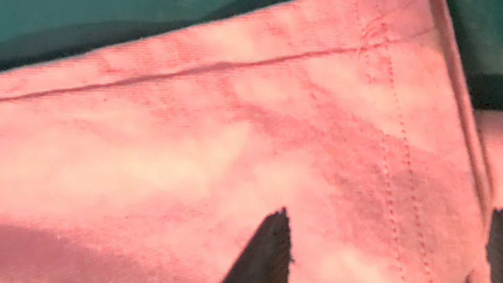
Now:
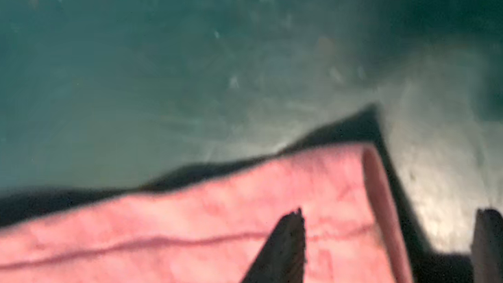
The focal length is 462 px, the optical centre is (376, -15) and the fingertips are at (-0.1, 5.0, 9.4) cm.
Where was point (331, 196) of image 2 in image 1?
[394, 4]
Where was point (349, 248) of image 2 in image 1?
[409, 52]
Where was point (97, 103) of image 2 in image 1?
out of view
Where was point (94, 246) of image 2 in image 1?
[162, 71]
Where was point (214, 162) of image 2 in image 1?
out of view
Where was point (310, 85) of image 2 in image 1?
out of view
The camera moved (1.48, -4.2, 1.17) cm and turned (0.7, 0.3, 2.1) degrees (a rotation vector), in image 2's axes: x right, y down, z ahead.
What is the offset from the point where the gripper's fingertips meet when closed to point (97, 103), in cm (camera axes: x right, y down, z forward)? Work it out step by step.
Same point in image 1: out of view, so can't triangulate
Depth by eye ≈ 13.0 cm
Right of the camera ≈ -7.9 cm
Down from the camera ≈ 3.1 cm
From the fingertips = (right, down, depth) − fingertips = (-7.9, 3.1, 13.0) − (-0.1, 5.0, 9.4) = (-7.8, -1.9, 3.6) cm
Between the fingers? no
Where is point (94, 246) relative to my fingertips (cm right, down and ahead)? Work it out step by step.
Same point in image 1: (162, 71)
Lens distortion: small
With the camera's turn undone = (162, 71) rotated by (-0.7, -0.3, -2.1) degrees = (162, 85)
Disparity in y = 85 − 246 = -161 px
Pixels from centre = 85 − (-15) = 100 px
Depth = (focal length × move down − pixels from centre × move ahead) ÷ disparity = (462 × (-4.2) − 100 × 1.17) ÷ (-161) = (-1940.4 − 117) ÷ (-161) = -2057.4 ÷ (-161) = 12.8 cm
Right of the camera ≈ -7.8 cm
Down from the camera ≈ 6.8 cm
From the fingertips = (right, down, depth) − fingertips = (-7.8, 6.8, 12.8) − (-0.1, 5.0, 9.4) = (-7.7, 1.8, 3.4) cm
Between the fingers? no
